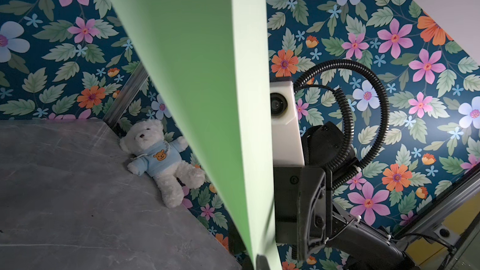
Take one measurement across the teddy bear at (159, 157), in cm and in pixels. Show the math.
Physical size ~ 28.8 cm
Edge pixels: (130, 129), (192, 188)
Size in the image = sqrt((192 - 130)**2 + (188 - 129)**2) = 86 px
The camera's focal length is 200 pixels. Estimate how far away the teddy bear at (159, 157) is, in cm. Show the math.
Depth = focal length * physical size / size in the image = 200 * 28.8 / 86 = 67.0 cm
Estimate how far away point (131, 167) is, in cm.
66.9
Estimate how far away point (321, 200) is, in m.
0.176
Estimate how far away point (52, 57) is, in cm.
49.9
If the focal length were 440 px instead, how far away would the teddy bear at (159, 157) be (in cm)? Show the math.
Depth = focal length * physical size / size in the image = 440 * 28.8 / 86 = 147.3 cm
